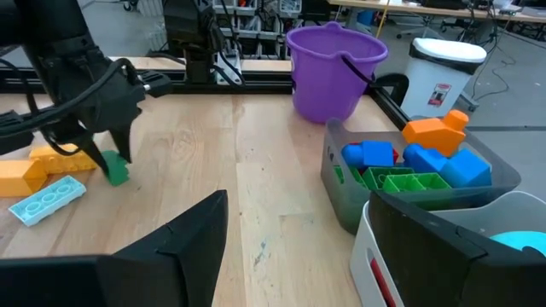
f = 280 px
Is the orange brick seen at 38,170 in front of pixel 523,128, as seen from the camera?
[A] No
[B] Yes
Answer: B
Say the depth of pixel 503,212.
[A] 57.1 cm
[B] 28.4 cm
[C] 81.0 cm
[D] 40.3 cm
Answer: B
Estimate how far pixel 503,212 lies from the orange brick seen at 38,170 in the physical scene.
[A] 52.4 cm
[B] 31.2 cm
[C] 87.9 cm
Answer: A
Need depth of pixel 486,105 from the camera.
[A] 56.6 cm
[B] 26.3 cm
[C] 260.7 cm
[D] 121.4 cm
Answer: C
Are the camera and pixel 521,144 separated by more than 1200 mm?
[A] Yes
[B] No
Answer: A
